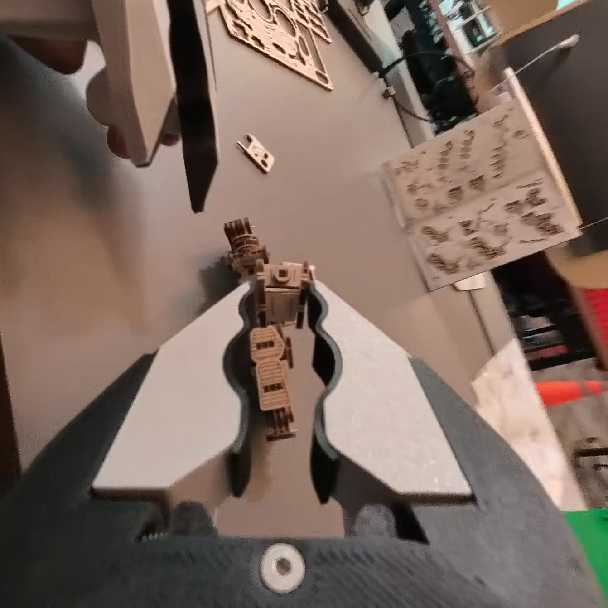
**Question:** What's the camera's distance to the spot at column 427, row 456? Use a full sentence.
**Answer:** From the viewpoint of this photo, the spot at column 427, row 456 is 70 mm away.

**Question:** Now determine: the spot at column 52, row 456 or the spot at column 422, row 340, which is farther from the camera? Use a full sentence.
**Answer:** Comparing how far the spot at column 52, row 456 and the spot at column 422, row 340 are from the camera, the farther is the spot at column 422, row 340.

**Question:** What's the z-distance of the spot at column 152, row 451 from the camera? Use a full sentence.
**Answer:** The spot at column 152, row 451 is at a depth of 67 mm.

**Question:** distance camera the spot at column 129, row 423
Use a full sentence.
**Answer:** As far as I can tell, the spot at column 129, row 423 is 73 mm from the camera.

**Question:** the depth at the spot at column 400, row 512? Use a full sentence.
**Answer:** The distance between the camera and the spot at column 400, row 512 comes out to 63 mm.

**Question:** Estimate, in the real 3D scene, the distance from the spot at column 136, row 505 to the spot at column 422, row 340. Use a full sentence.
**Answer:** The real-world distance between the spot at column 136, row 505 and the spot at column 422, row 340 is approximately 379 mm.

